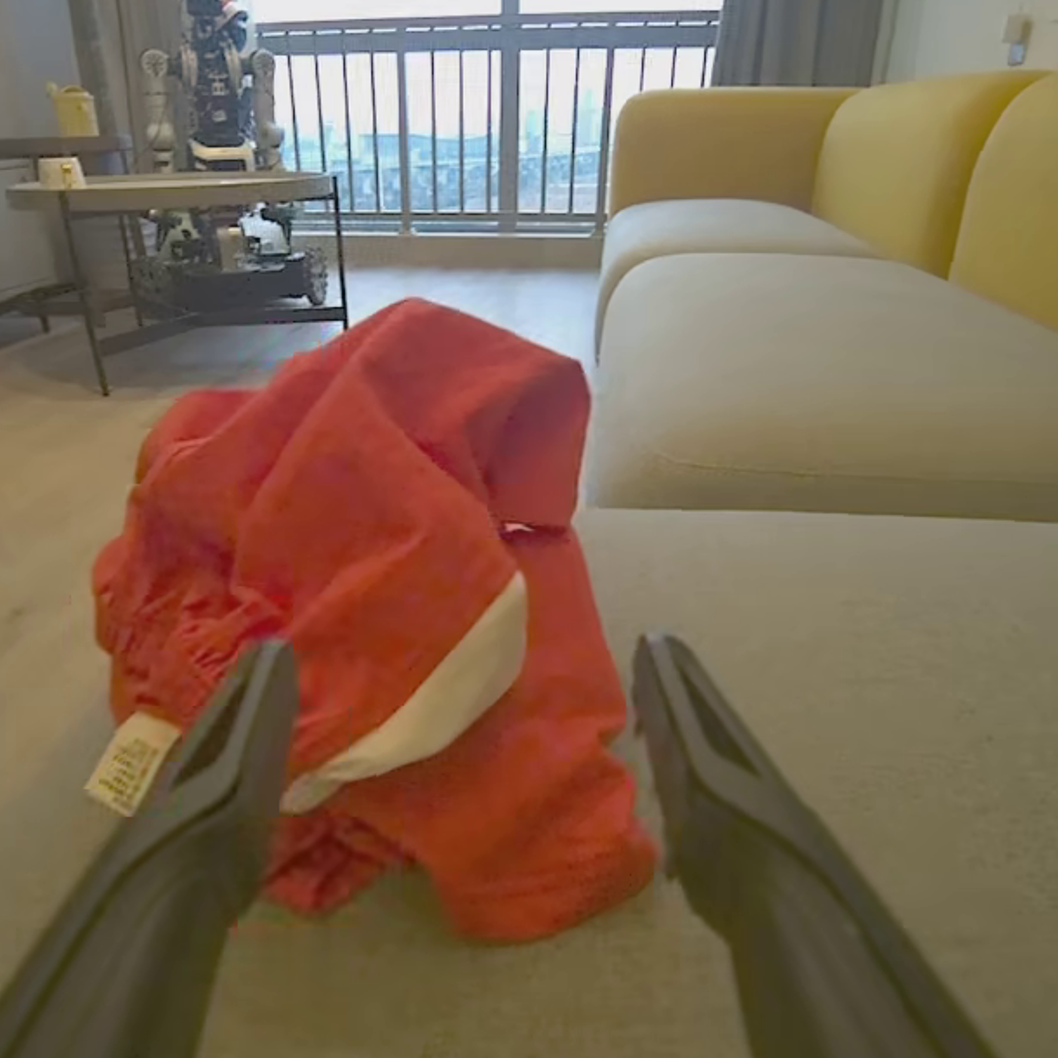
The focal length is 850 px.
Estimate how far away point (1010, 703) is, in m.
0.320
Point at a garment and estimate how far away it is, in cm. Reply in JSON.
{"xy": [391, 587], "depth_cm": 24.6}
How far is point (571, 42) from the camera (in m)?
3.067
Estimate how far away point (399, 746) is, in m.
0.234
